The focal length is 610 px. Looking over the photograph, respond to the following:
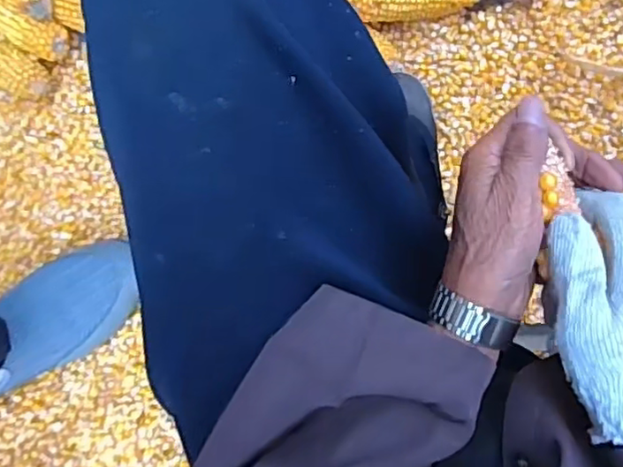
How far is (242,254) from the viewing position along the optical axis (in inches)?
11.29

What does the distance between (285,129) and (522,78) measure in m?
0.437

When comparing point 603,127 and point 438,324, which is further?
point 603,127

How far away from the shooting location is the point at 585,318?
0.271 m

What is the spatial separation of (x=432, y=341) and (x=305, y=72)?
5.28 inches

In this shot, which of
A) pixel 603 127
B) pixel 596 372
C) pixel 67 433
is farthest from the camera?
pixel 67 433

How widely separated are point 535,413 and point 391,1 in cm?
44.3

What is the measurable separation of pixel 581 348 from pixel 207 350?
0.576 feet

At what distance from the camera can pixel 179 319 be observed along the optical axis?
1.029ft

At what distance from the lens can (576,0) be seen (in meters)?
0.595

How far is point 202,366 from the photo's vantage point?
1.043ft

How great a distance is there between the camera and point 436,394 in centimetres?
27.8

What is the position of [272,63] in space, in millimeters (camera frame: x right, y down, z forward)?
(-15, -73, 265)

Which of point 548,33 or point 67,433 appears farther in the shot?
point 67,433

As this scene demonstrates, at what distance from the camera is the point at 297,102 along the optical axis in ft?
0.905

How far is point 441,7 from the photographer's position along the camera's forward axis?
2.004ft

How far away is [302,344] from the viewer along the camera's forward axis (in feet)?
0.941

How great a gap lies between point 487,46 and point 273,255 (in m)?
0.444

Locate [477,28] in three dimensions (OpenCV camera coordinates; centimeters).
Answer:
(18.0, -22.2, 62.3)

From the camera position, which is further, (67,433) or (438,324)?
(67,433)

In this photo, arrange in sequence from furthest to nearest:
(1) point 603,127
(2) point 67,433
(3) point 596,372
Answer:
(2) point 67,433, (1) point 603,127, (3) point 596,372

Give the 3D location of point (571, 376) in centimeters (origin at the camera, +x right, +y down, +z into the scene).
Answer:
(12.5, 6.9, 28.3)

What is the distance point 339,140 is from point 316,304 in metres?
0.076
